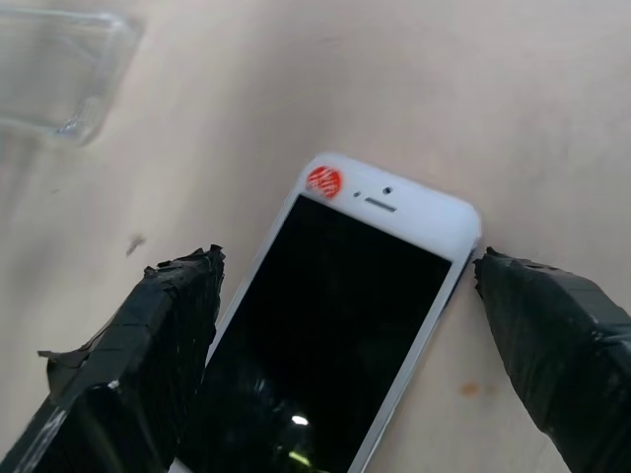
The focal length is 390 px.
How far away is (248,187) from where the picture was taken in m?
0.142

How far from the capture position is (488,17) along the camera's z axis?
0.412ft

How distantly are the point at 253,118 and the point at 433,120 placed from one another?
67 mm

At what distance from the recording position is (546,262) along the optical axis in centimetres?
10.2

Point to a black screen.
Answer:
(344, 334)

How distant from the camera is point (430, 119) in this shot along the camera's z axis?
12.4 cm

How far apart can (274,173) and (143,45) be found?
10.5 cm

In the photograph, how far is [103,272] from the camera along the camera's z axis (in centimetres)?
15.9

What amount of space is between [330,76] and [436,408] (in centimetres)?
11.4

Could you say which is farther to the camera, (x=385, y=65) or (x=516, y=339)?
(x=385, y=65)

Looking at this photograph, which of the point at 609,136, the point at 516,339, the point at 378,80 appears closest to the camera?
the point at 516,339

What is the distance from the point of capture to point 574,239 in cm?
10.1

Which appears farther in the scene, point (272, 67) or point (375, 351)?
point (272, 67)

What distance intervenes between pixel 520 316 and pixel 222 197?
105 millimetres

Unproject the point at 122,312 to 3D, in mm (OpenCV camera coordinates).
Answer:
(-32, 13, 65)

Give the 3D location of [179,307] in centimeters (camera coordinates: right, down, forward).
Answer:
(-2.4, 1.3, 7.1)

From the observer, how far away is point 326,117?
0.450 feet

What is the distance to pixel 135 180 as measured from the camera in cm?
16.5
